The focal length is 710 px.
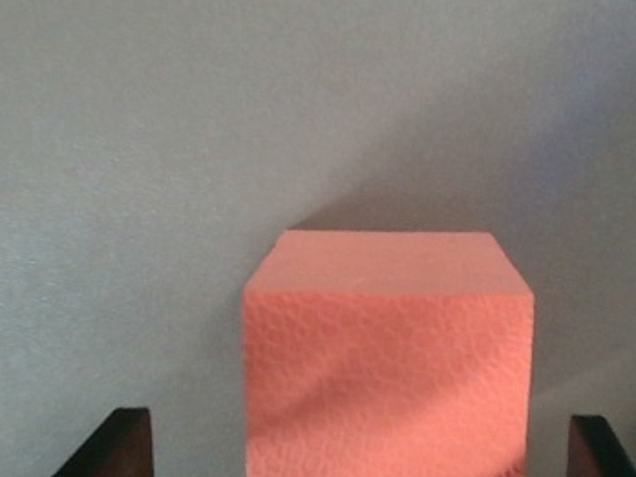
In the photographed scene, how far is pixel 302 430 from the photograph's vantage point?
0.152 metres

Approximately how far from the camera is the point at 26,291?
0.221m

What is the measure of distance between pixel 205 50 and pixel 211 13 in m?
0.010

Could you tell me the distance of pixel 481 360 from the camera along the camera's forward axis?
14.5 cm

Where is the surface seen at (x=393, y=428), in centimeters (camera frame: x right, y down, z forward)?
(1.6, 3.9, 15.0)

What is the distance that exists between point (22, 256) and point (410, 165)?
0.116m

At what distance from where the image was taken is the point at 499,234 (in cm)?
20.0

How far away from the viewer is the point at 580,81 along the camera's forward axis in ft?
0.617

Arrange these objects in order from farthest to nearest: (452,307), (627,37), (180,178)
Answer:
(180,178)
(627,37)
(452,307)

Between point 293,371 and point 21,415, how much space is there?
0.119 meters

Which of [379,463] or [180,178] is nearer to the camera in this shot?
[379,463]

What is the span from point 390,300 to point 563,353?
88mm

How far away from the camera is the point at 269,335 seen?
0.488 feet

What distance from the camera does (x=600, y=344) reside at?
0.204 meters

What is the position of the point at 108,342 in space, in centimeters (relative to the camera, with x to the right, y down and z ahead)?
(-6.1, 3.0, 22.1)

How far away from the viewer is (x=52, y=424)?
9.04 inches

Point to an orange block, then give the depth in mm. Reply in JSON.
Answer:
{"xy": [384, 393], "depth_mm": 148}

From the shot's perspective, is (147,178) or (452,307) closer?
(452,307)
